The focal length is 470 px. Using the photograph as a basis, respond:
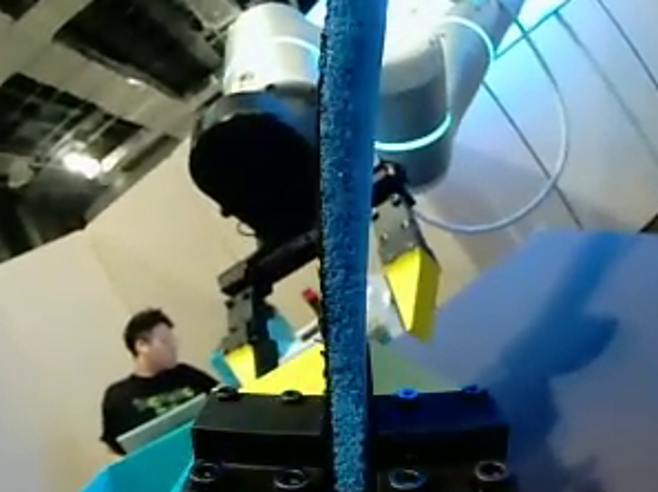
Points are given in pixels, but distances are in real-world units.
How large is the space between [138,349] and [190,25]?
458.7cm

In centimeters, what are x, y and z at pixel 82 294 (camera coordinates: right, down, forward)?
(-141.7, 32.9, 244.0)

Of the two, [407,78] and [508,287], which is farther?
[508,287]

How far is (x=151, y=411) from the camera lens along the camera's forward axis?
64.36 inches

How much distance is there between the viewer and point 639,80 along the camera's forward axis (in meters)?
1.873

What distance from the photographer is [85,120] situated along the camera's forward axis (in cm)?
551.4

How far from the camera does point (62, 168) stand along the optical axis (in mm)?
6050

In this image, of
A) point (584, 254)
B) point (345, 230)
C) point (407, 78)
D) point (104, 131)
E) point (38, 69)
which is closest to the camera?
point (345, 230)

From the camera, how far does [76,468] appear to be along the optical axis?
1.863m

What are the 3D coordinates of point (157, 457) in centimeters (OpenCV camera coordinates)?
(-28.9, 37.1, 70.4)

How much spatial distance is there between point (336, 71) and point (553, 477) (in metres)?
0.393

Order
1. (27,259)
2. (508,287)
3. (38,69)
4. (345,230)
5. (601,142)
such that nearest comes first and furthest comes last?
(345,230) → (508,287) → (601,142) → (27,259) → (38,69)

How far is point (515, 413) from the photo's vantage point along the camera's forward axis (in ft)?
1.483

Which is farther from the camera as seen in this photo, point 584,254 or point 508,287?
point 508,287

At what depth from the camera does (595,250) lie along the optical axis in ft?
2.187

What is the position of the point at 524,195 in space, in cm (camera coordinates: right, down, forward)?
(89.7, -21.3, 201.0)

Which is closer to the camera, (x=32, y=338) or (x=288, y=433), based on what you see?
(x=288, y=433)

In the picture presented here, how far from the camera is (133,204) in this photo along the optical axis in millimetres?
2588

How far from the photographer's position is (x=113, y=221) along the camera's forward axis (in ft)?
8.606

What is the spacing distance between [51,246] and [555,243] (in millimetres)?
2642

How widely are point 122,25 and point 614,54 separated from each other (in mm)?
4901

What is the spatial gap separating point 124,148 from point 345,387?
22.785ft

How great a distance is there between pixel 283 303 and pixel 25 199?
5283 mm
